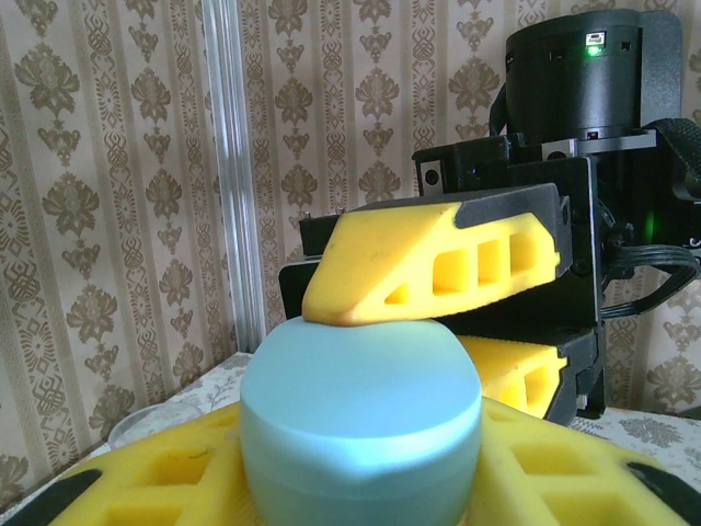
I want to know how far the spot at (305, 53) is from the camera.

It's about 66.4 cm away.

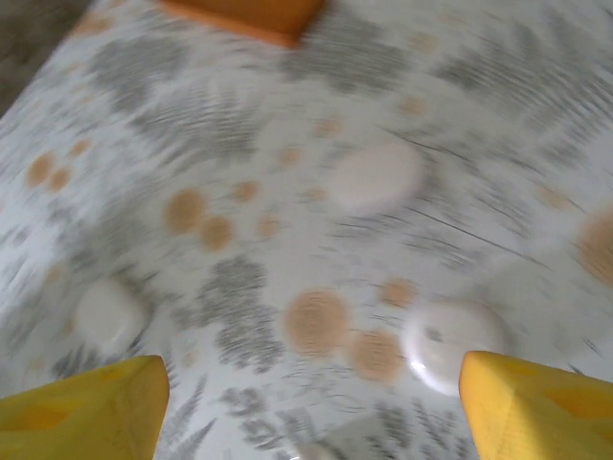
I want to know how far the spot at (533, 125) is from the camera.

It's about 22.9 cm away.

